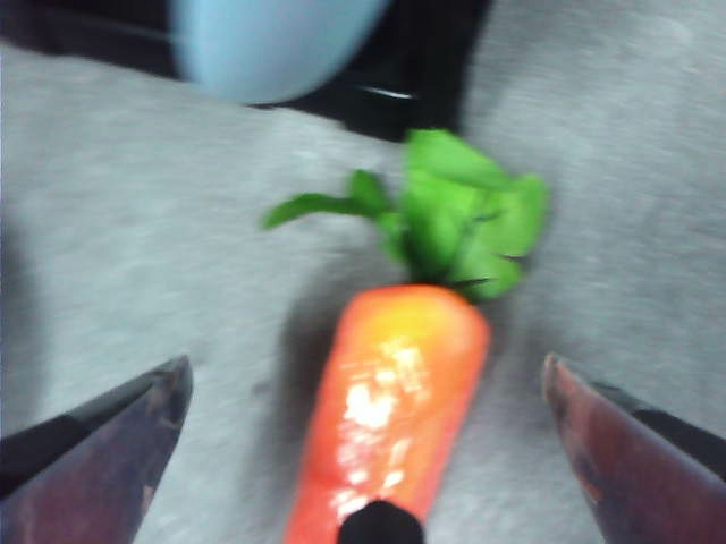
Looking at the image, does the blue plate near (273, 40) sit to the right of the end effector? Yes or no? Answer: No
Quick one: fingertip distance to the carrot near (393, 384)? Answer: 0.010 m
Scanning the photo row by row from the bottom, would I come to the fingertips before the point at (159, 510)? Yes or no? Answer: No
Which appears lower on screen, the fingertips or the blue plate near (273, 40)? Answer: The fingertips
